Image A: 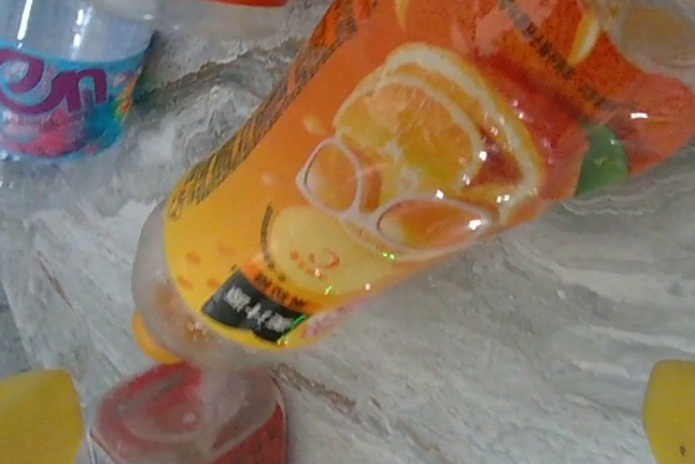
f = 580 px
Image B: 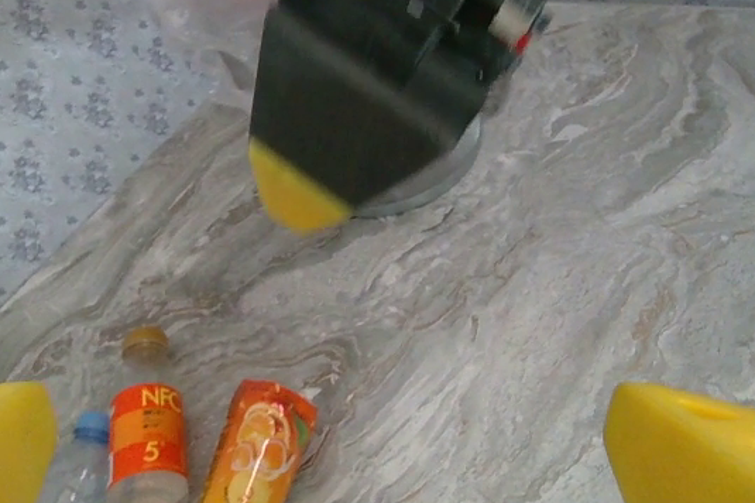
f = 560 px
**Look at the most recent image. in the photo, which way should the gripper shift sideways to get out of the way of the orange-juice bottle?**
Right.

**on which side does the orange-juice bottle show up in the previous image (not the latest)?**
Right.

